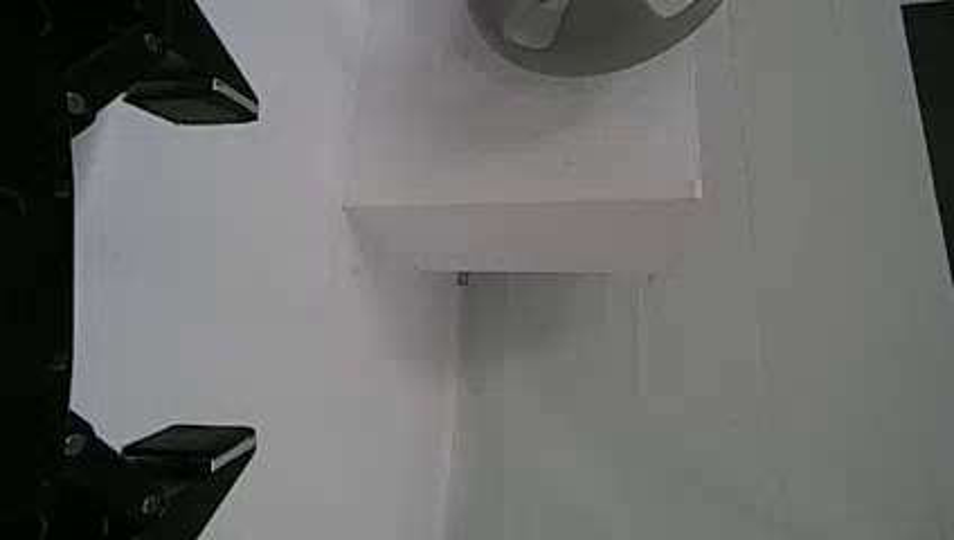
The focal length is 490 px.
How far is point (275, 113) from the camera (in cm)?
46.5
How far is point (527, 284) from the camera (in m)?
1.085
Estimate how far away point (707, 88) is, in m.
1.155
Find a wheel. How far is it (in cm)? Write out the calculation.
Pixel: (583, 43)
Edges: (482, 38), (687, 38)
Span in the image = 687 - 482 = 205 px
Actual span ~ 20.3 cm
Distance = focal length * actual span / span in the image = 490 * 20.3 / 205 = 48.5 cm
